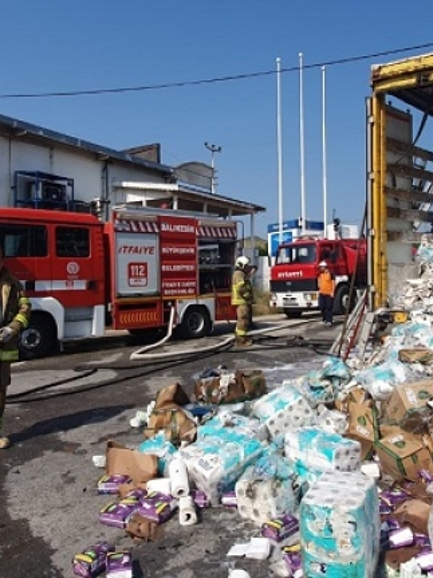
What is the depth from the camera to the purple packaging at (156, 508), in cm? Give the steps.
Edges: (136, 508), (176, 508)
Physical size across the view ≈ 23.5 cm
Apparent size = 176 - 136 = 40 px
Focal length ≈ 550 px
Distance from the camera = focal length * physical size / apparent size = 550 * 23.5 / 40 = 323.1 cm
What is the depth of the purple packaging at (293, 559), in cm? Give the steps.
Edges: (292, 544), (294, 575)
Physical size across the view ≈ 14.9 cm
Apparent size = sqrt((294 - 292)^2 + (575 - 544)^2) = 31 px
Distance from the camera = focal length * physical size / apparent size = 550 * 14.9 / 31 = 264.4 cm
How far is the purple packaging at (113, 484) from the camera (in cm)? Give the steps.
Edges: (97, 483), (129, 482)
Physical size across the view ≈ 21.6 cm
Apparent size = sqrt((129 - 97)^2 + (483 - 482)^2) = 32 px
Distance from the camera = focal length * physical size / apparent size = 550 * 21.6 / 32 = 371.2 cm
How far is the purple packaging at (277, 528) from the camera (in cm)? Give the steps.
Edges: (262, 536), (297, 518)
Physical size across the view ≈ 20.8 cm
Apparent size = sqrt((297 - 262)^2 + (536 - 518)^2) = 39 px
Distance from the camera = focal length * physical size / apparent size = 550 * 20.8 / 39 = 293.3 cm
